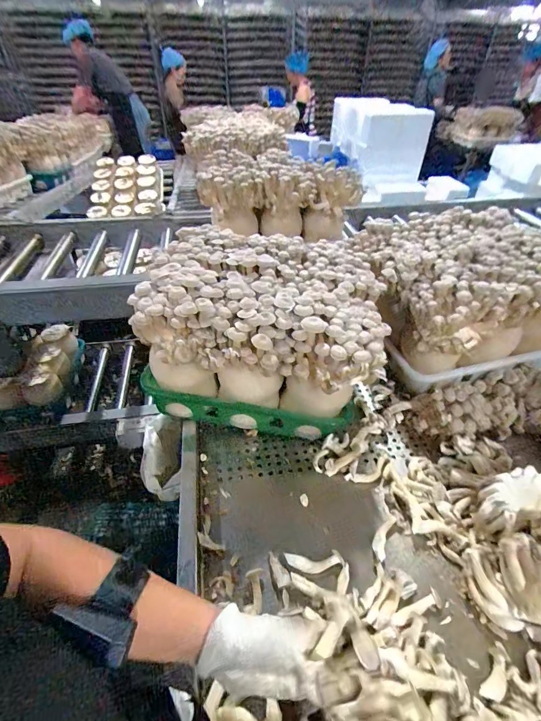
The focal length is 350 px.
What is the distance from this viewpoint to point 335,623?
334mm

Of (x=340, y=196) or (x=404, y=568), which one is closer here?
(x=404, y=568)

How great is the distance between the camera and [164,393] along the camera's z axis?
0.723 metres

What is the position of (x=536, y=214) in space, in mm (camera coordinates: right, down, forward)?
(1307, -717, 1724)

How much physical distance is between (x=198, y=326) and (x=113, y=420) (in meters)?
1.098

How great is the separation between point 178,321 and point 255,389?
23.5 centimetres

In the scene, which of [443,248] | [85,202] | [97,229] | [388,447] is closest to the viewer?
[388,447]

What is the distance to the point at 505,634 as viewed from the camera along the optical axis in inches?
19.62

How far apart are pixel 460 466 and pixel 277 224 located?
85.1cm

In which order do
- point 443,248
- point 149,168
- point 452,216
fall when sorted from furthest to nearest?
point 149,168 > point 452,216 > point 443,248

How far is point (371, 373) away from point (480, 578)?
34.3cm

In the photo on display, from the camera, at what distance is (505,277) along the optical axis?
757mm

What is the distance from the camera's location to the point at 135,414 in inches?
58.86

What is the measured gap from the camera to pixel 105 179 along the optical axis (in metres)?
2.413

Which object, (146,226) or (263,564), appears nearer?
(263,564)

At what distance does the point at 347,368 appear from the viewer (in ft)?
1.926

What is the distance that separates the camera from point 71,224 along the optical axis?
1.498 metres

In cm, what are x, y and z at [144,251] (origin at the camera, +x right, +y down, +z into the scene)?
(-69.6, -60.0, 193.6)

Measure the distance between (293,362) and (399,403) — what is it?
0.349 metres

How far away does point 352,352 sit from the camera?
0.571 meters

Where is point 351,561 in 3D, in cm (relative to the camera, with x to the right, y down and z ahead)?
(13.6, 33.9, 59.1)

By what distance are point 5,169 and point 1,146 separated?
6.28 inches

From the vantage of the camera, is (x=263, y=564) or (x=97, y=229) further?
(x=97, y=229)
